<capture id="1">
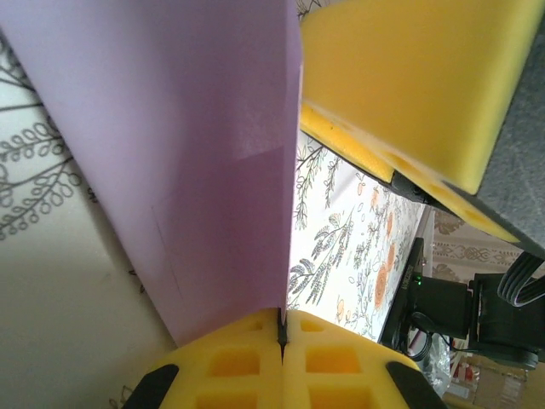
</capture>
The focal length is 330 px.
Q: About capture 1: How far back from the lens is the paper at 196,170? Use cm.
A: About 7.2 centimeters.
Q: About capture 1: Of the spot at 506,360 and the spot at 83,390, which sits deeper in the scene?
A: The spot at 506,360.
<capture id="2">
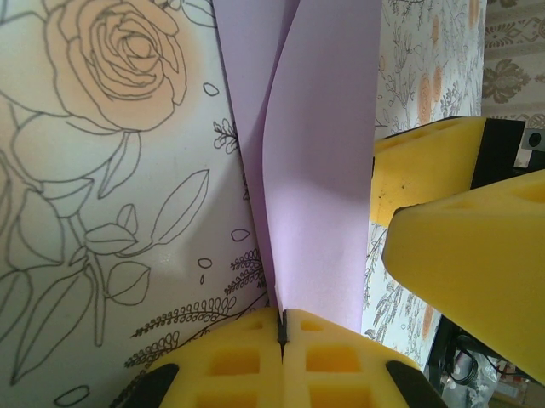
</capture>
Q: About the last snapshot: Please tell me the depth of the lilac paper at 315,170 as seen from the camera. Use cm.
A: About 10.2 centimeters.
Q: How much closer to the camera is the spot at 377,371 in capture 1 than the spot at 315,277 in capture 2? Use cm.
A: 4.9 centimeters.
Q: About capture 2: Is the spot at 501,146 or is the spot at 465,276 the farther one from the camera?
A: The spot at 501,146.
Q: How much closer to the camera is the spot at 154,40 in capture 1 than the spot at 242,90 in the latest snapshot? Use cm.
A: 2.2 centimeters.
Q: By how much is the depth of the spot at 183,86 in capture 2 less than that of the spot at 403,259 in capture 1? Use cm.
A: 31.9 centimeters.
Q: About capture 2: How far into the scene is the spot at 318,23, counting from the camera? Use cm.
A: About 9.5 centimeters.
